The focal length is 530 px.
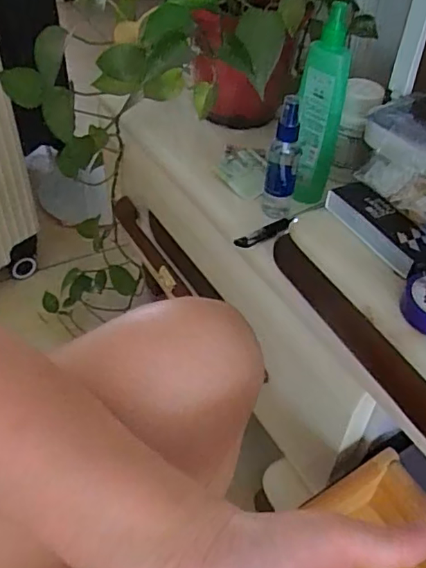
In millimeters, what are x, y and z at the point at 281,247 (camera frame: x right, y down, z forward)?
(64, -34, 492)

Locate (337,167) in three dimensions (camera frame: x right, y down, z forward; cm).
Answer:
(14.0, -13.0, 58.4)

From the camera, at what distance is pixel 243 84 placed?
0.578 metres

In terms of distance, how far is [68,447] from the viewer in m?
0.277

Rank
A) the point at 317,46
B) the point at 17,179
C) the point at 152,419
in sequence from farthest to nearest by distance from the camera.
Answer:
the point at 17,179, the point at 317,46, the point at 152,419

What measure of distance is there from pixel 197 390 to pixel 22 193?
0.747 meters

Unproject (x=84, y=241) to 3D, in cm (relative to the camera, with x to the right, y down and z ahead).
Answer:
(-26.7, -8.9, 111.7)

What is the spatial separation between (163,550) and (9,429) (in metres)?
0.094

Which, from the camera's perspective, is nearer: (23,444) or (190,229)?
(23,444)

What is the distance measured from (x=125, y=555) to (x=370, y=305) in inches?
9.73

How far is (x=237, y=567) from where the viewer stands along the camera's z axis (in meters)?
0.256

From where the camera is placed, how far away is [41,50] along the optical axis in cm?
58.6

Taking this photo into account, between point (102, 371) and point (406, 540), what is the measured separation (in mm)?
189

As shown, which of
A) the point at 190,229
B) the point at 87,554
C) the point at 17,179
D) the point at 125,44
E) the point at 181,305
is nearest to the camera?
the point at 87,554

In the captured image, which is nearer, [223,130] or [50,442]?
[50,442]

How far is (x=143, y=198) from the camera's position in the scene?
74.9 cm

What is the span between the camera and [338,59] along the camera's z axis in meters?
0.486

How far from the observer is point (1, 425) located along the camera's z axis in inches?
10.69

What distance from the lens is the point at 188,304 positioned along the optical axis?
0.365 meters

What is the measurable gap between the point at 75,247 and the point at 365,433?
0.771m

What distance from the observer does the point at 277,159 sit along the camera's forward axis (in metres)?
0.543

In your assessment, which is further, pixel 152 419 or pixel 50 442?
pixel 152 419

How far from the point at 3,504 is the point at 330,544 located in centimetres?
16.0
